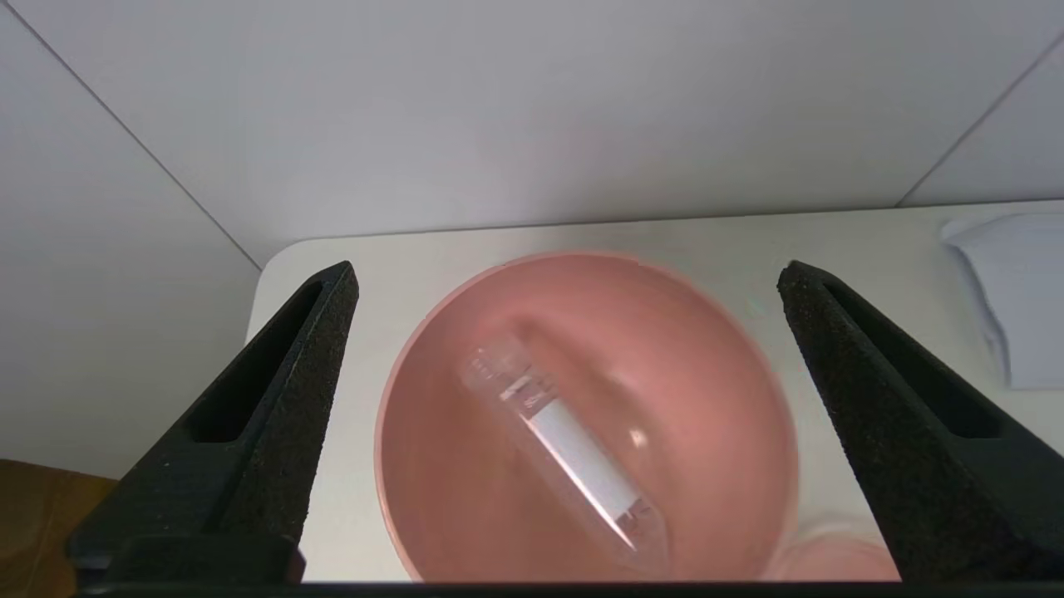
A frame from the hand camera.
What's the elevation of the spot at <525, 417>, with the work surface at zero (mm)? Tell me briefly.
It's 51 mm up.
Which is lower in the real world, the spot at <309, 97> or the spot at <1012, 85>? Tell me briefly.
It's the spot at <1012, 85>.
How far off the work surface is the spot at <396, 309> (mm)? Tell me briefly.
Its height is 0 mm.
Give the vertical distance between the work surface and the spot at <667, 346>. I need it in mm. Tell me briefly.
It's 41 mm up.
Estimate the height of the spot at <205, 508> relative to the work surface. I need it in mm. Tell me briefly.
Its height is 205 mm.
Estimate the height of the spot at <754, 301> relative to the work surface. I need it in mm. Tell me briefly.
It's 0 mm up.
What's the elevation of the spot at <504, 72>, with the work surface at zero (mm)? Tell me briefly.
It's 112 mm up.
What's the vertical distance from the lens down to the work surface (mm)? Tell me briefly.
It's 271 mm up.
